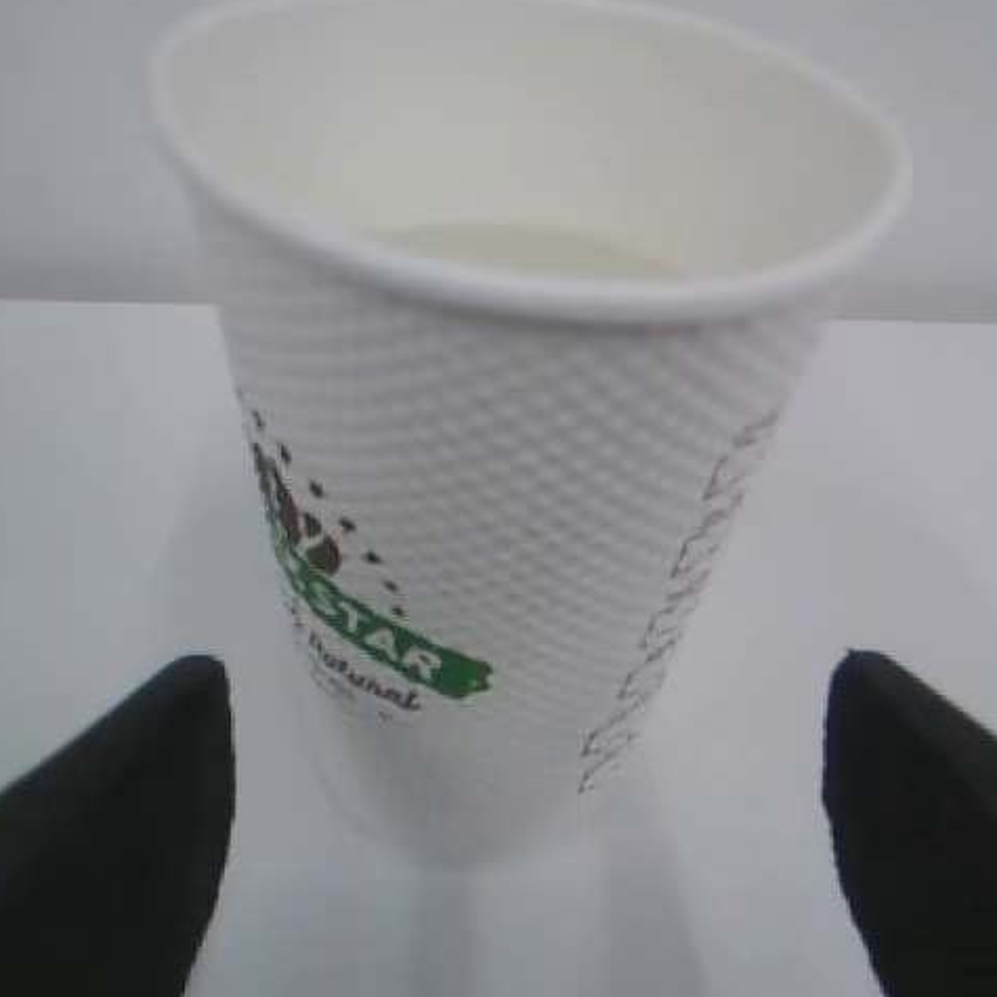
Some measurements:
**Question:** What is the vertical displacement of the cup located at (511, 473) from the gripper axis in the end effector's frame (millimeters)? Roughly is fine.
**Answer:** Up: 36 millimetres.

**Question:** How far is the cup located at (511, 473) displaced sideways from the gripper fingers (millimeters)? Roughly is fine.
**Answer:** Left: 2 millimetres.

